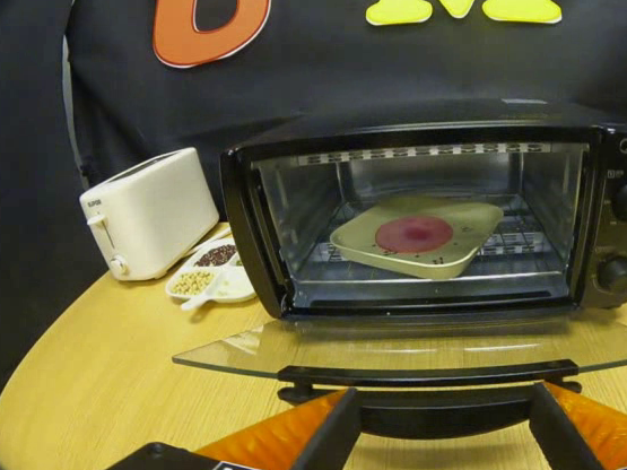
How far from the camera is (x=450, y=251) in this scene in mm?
295

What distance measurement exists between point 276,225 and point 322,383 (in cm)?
17.8

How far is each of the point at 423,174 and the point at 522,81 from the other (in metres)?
0.245

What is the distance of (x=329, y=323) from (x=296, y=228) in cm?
10.2

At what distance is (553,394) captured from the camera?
101 mm

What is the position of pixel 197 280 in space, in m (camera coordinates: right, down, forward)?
(-0.153, 0.062, 0.445)

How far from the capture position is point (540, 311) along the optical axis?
24.4 cm

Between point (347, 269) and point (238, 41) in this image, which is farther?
point (238, 41)

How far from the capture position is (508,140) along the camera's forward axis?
195 millimetres

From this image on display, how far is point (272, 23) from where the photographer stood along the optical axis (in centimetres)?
53.8

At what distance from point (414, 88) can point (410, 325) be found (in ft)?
1.389

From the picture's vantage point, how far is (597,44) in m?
0.376

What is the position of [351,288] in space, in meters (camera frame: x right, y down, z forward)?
(0.033, 0.053, 0.314)

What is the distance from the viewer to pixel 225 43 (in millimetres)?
575

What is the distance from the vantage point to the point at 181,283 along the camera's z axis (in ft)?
1.456

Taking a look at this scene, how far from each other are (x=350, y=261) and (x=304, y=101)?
375mm

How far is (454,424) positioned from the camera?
116mm

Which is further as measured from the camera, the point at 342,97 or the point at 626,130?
the point at 342,97

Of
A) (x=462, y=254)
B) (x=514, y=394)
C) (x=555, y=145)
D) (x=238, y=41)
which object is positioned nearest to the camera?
(x=514, y=394)

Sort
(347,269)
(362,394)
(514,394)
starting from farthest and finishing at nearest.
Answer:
(347,269), (362,394), (514,394)

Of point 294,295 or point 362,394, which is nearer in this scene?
point 362,394

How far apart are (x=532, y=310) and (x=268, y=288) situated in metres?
0.225

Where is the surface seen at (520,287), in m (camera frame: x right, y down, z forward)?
(0.167, 0.050, 0.257)
